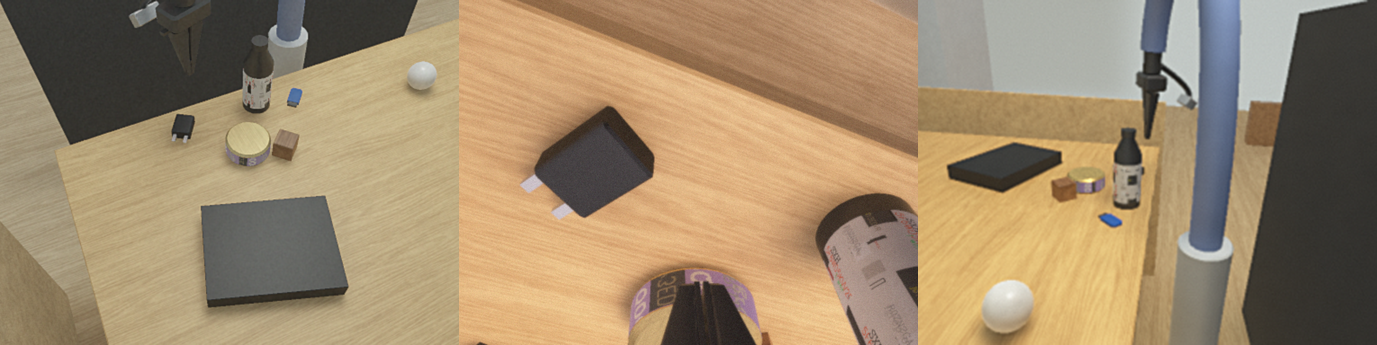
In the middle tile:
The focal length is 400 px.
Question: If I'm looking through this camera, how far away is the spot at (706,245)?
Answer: roughly 24.4 centimeters

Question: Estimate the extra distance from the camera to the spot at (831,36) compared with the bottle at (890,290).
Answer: roughly 64.1 centimeters

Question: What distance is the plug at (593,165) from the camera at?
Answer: roughly 18.2 centimeters

